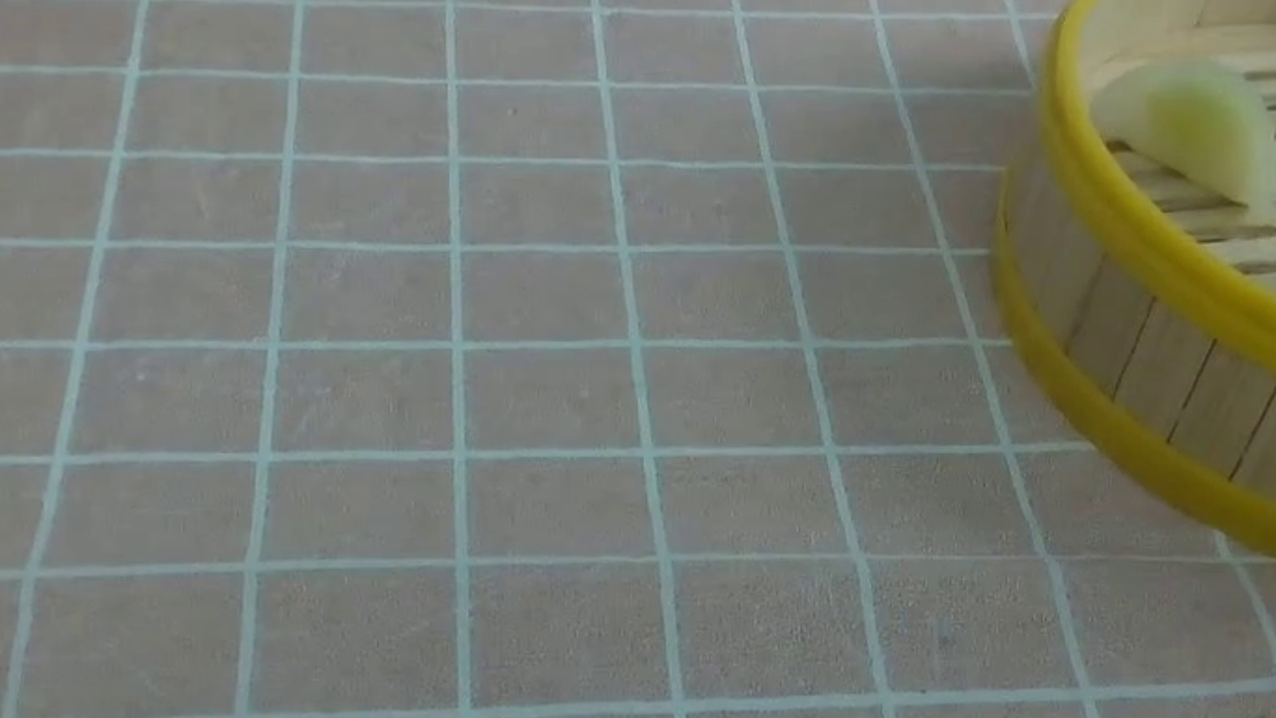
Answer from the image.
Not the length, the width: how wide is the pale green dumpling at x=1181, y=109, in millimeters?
31
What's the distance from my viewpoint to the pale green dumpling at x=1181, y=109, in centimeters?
48.0
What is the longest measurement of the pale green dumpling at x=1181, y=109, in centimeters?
5.0
